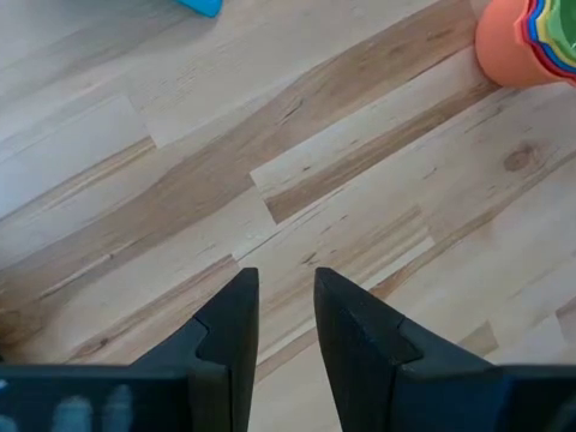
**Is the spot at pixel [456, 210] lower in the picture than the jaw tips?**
no

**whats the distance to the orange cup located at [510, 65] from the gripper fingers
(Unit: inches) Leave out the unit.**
11.5

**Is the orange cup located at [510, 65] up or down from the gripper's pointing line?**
up

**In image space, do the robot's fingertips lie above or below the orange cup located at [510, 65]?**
below

